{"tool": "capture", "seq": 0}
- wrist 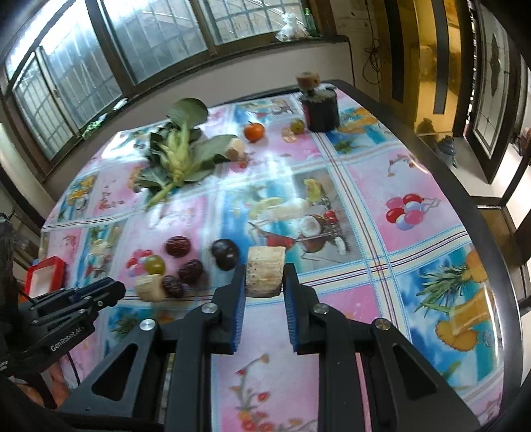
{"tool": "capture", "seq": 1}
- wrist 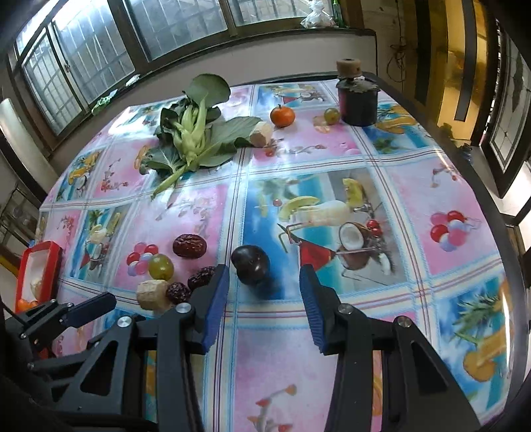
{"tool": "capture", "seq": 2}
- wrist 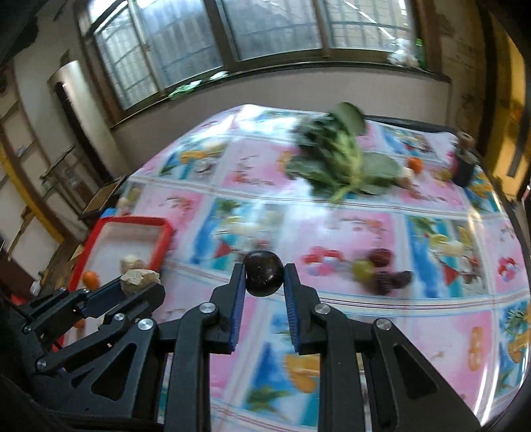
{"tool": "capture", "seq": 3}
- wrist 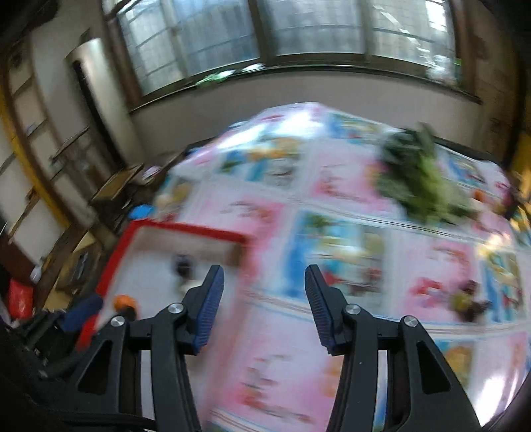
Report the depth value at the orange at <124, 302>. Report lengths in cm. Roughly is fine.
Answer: It's roughly 18 cm from the lens.
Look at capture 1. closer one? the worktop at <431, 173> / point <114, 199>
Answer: Going with the worktop at <431, 173>.
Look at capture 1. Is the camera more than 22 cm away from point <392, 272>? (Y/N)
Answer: N
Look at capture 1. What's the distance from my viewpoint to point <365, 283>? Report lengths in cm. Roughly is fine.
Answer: I'd say 12 cm.
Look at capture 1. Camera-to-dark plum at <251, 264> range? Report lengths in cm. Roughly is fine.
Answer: The dark plum at <251, 264> sits about 13 cm away.
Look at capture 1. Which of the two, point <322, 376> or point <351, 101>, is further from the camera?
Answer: I think point <351, 101>.
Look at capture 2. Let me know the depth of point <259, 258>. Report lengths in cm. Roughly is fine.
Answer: About 11 cm.
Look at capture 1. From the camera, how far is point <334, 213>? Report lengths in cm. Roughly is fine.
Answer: About 16 cm from the camera.
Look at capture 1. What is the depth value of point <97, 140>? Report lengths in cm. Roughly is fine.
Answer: The depth is 32 cm.
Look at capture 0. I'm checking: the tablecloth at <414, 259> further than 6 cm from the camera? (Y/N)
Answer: Y
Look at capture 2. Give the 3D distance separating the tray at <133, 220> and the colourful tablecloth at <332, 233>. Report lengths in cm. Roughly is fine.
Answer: Roughly 31 cm.
